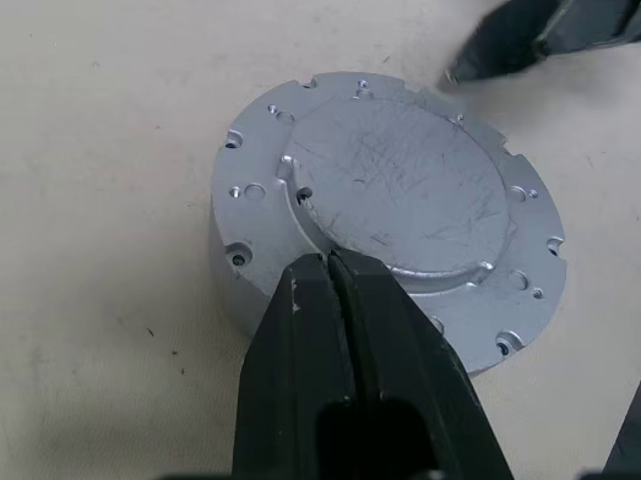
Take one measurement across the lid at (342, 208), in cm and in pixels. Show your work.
Physical size ~ 8.9 cm
Opposite edges: (212, 185), (561, 248)
Apparent size = sqrt((561 - 212)**2 + (248 - 185)**2) = 355 px
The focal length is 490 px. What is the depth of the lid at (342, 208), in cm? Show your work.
Depth = focal length * physical size / apparent size = 490 * 8.9 / 355 = 12.3 cm
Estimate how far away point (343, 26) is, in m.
0.219
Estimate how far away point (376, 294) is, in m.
0.077
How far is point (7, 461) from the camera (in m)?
0.111
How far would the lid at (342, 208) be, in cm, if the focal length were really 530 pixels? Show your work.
Depth = focal length * physical size / apparent size = 530 * 8.9 / 355 = 13.3 cm
